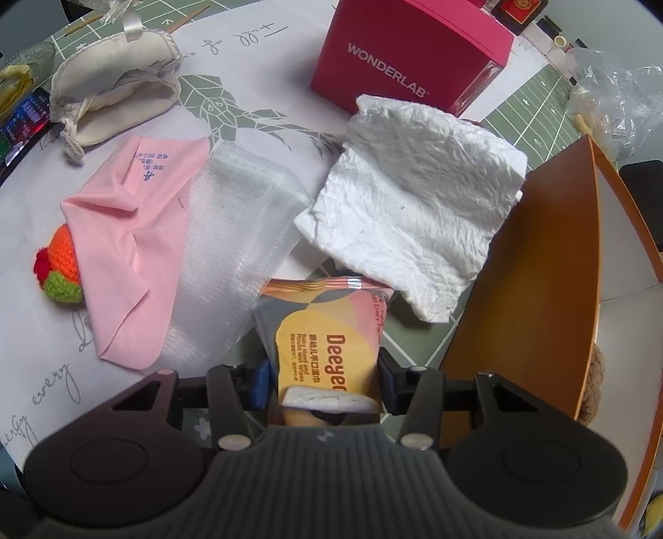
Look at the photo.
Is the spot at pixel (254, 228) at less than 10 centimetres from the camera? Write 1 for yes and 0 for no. 0
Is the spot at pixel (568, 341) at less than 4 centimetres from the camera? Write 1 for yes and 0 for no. 0
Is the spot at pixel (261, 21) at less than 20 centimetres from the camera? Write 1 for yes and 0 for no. 0
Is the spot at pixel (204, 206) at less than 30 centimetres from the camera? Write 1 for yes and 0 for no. 1
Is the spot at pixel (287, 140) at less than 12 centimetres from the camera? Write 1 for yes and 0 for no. 0
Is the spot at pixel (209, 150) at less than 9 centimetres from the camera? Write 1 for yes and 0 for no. 0
